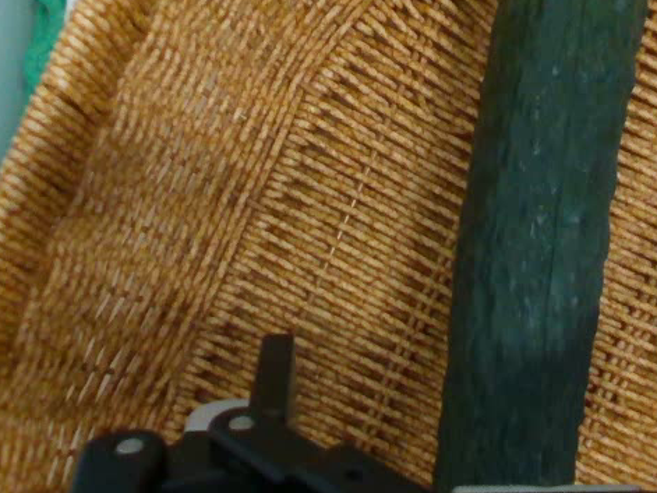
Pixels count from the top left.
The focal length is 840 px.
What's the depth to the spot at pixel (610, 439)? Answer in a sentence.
The camera is 248 mm from the spot at pixel (610, 439).
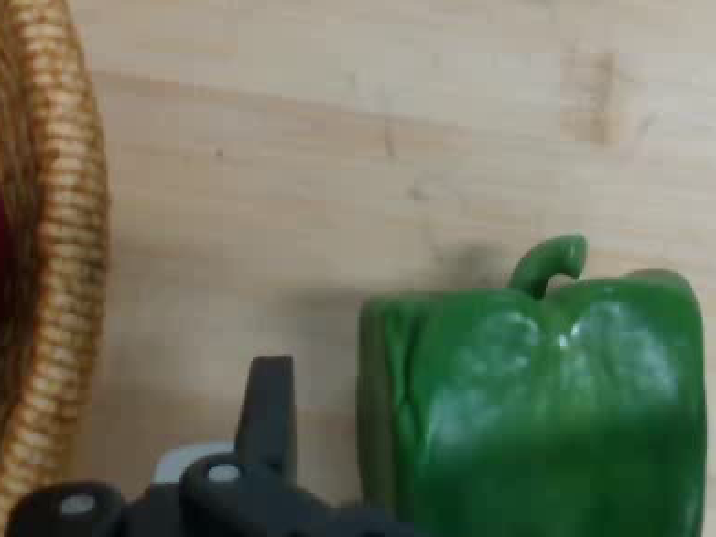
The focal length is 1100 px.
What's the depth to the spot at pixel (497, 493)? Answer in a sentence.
The camera is 194 mm from the spot at pixel (497, 493).
